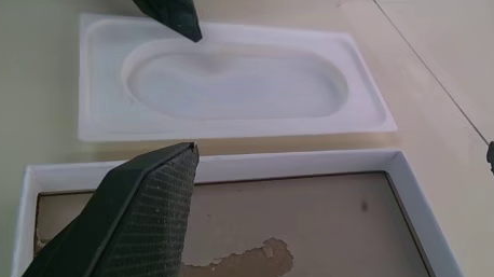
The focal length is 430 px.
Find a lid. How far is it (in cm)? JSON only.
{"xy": [251, 80], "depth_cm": 26.6}
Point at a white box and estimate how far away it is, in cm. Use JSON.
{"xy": [222, 168], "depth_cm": 21.0}
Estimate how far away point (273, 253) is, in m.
0.20
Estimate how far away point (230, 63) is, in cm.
26.9
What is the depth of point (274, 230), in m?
0.21
